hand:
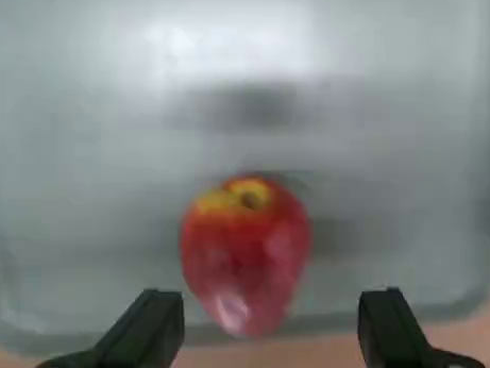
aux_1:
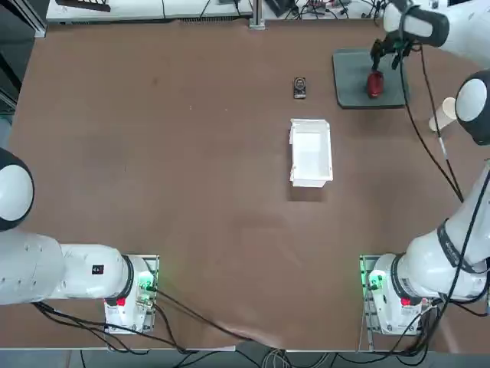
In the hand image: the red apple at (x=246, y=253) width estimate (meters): 0.068
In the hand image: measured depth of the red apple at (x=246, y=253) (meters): 0.206
